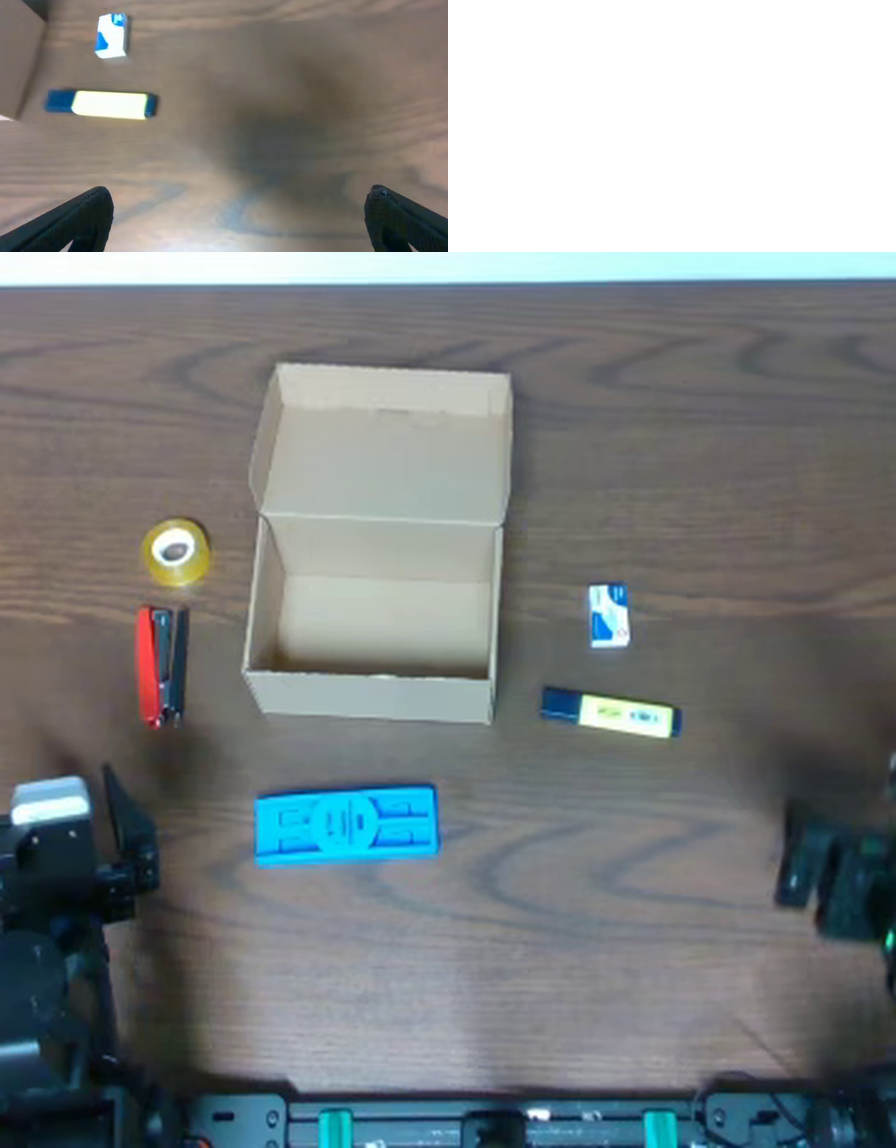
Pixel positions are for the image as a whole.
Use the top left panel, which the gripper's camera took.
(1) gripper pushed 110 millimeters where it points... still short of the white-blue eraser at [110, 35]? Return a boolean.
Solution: True
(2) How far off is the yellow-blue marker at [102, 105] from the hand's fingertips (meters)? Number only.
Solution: 0.229
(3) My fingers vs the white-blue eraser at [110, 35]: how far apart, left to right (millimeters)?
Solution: left by 148
